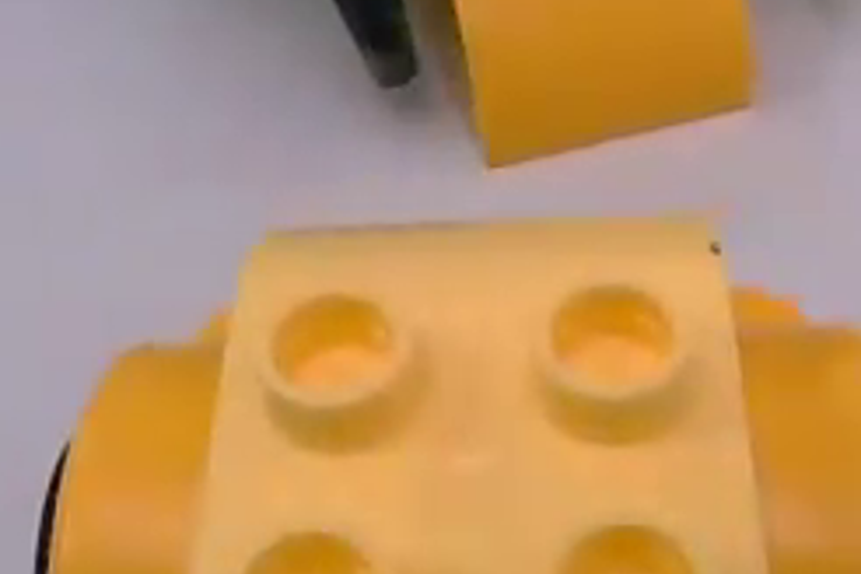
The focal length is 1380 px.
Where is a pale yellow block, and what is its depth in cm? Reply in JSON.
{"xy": [477, 544], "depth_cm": 7.5}
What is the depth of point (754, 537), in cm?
7.6
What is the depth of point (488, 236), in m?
0.092
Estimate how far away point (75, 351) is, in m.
0.142
